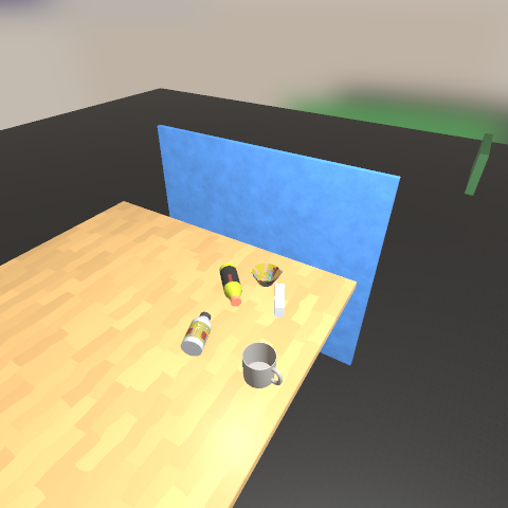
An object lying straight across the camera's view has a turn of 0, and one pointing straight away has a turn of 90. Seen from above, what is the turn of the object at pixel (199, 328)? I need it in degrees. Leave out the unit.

78

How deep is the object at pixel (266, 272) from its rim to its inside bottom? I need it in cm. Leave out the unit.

3.3

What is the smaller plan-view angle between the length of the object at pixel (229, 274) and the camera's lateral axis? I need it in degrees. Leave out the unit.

78

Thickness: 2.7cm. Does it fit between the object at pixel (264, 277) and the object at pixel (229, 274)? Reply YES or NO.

YES

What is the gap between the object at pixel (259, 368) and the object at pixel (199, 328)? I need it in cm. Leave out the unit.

10.7

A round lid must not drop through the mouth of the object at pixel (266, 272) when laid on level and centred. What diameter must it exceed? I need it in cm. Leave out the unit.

8.7

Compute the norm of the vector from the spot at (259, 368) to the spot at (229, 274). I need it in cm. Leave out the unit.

31.1

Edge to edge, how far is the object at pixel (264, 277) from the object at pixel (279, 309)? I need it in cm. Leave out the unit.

1.1

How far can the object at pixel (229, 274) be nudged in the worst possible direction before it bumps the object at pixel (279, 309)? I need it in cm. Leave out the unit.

9.3

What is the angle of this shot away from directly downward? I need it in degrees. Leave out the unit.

54

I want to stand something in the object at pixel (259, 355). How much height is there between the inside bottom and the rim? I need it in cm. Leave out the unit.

6.7

